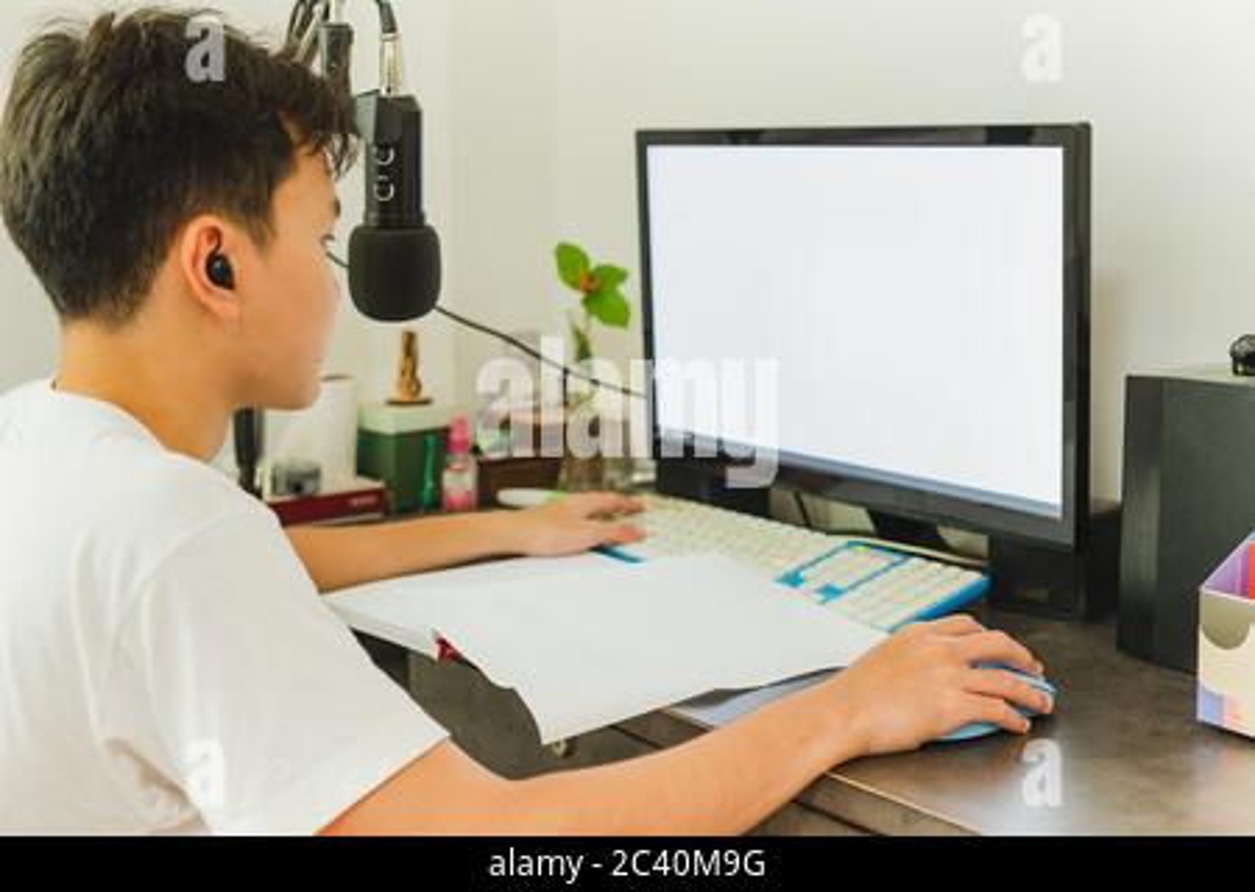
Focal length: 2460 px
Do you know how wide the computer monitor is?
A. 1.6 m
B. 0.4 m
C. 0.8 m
B
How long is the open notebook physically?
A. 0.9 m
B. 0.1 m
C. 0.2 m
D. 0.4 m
D
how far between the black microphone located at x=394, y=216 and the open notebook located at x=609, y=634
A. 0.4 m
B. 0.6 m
A
